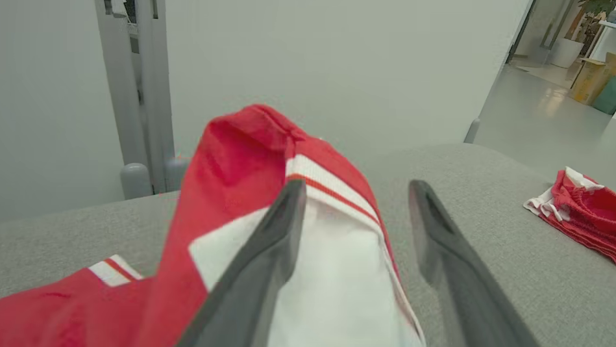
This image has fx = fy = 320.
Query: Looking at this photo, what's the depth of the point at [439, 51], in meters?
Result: 0.728 m
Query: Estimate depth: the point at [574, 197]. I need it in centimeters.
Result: 36.5 cm
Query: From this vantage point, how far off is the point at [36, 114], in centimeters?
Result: 45.4 cm
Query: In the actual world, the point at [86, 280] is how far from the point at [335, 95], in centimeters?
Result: 54.8 cm
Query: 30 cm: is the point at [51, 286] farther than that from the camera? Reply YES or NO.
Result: NO
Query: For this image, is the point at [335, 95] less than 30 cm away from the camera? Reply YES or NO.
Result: NO
